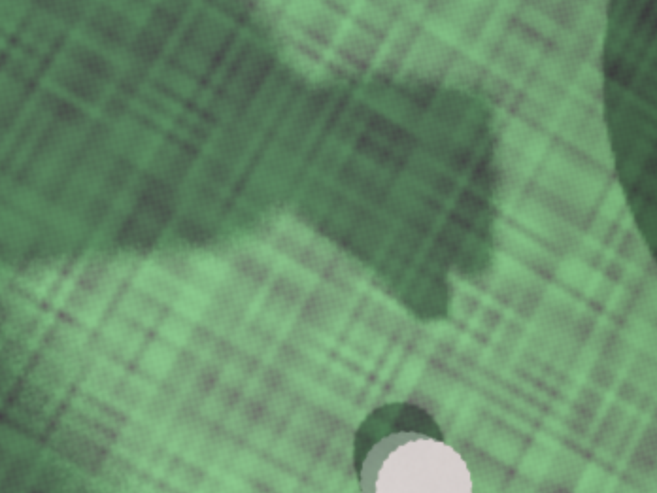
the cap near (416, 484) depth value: 178 millimetres.
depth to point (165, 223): 182 millimetres.
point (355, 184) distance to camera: 191 millimetres.
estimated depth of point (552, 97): 202 millimetres.
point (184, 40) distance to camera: 185 millimetres.
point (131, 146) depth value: 181 millimetres.
